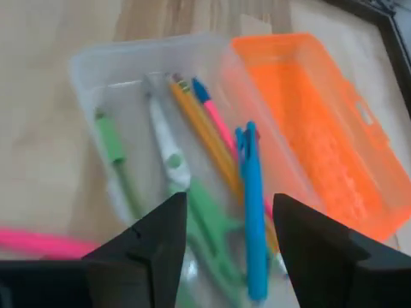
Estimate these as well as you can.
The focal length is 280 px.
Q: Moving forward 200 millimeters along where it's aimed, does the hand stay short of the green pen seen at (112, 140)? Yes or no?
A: No
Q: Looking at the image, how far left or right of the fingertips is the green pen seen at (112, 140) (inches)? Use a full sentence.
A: With respect to the gripper tips, the lateral displacement of the green pen seen at (112, 140) is 3.0 inches left.
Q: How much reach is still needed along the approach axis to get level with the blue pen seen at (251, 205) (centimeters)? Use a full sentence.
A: Looking down the gripper's axis, the fingertips are behind the blue pen seen at (251, 205) by 7.8 centimeters.
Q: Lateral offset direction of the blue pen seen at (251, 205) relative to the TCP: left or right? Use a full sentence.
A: To line up with the blue pen seen at (251, 205), the gripper must shift right.
